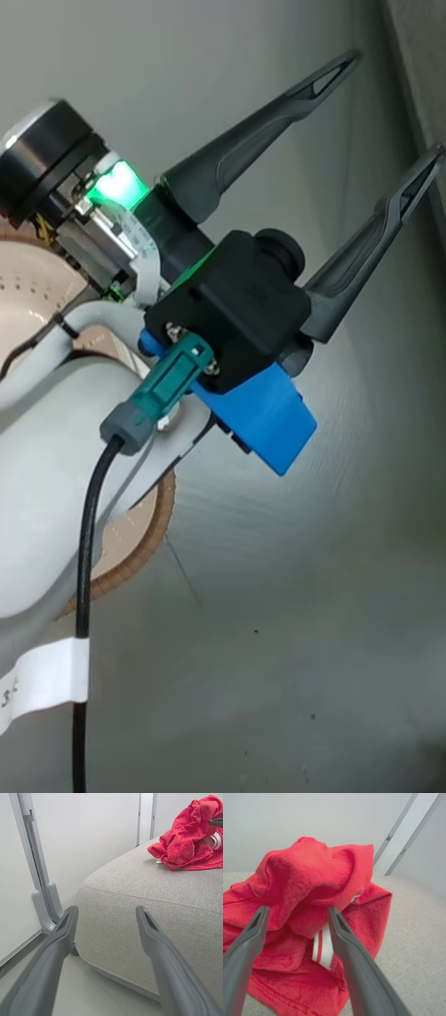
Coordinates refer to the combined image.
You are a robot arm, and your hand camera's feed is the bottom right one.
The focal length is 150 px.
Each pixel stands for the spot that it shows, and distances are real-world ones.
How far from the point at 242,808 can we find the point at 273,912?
1.683 feet

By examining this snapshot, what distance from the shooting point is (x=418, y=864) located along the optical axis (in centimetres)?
111.3

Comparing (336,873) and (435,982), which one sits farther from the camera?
(435,982)

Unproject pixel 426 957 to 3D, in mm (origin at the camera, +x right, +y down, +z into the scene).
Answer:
(150, 89, 287)

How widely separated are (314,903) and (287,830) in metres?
0.60

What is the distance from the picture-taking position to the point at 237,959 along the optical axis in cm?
5.9

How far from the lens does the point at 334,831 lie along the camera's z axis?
774mm

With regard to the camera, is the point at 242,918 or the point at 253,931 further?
the point at 242,918

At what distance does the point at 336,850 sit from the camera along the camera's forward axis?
4.37 inches

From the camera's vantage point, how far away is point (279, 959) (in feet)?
0.43

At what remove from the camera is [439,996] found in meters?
0.23

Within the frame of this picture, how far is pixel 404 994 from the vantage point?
0.20 metres

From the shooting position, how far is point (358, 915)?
5.05 inches

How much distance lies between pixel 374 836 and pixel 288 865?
107.9cm

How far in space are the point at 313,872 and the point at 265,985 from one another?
0.11 metres

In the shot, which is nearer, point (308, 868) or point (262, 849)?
point (308, 868)

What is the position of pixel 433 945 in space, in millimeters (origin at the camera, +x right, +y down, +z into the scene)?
(188, 80, 334)
